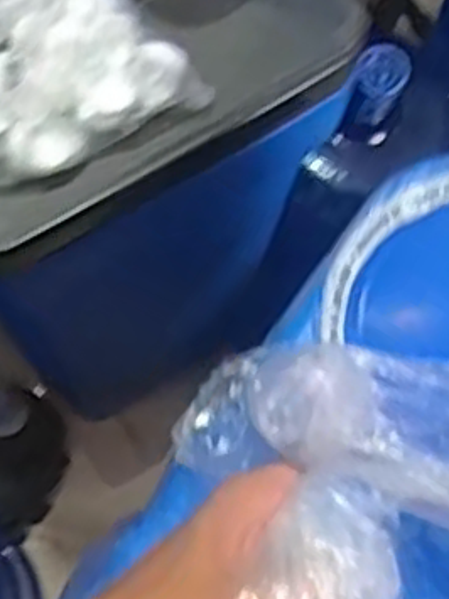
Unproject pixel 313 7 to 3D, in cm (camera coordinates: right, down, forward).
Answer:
(5.9, -19.5, 66.3)

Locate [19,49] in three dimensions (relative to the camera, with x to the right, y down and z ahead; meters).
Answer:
(-0.125, -0.152, 0.598)

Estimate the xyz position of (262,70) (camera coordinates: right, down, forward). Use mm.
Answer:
(24, -149, 646)

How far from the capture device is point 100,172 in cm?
61.8

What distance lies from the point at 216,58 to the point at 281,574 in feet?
1.274

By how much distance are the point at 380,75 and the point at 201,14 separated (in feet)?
1.259

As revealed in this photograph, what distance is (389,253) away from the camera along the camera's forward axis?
0.389m

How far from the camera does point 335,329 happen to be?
0.390 meters

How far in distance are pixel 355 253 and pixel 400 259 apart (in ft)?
0.060

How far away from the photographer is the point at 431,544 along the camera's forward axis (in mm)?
390

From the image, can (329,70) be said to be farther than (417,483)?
Yes

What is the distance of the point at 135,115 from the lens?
607 mm

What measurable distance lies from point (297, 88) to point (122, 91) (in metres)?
0.124

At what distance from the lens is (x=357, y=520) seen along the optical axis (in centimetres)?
36.3

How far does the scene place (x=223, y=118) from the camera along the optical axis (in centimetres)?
64.0

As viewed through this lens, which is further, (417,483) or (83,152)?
(83,152)

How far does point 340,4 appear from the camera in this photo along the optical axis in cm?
66.6

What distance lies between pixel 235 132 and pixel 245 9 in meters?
0.080

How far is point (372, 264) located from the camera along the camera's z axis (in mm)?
390
